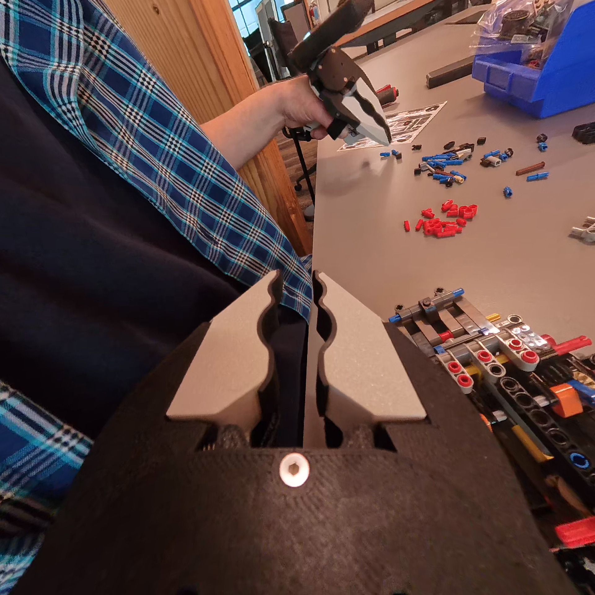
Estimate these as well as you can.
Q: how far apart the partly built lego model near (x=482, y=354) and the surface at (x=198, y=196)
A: About 221 millimetres.
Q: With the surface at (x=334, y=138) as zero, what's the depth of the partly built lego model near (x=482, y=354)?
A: About -281 millimetres.
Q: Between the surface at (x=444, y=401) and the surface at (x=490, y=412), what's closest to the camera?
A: The surface at (x=444, y=401).
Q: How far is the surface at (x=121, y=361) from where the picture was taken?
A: About 139 millimetres.
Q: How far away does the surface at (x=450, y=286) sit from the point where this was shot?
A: About 207 millimetres.
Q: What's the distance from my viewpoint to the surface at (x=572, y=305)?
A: About 165 millimetres.
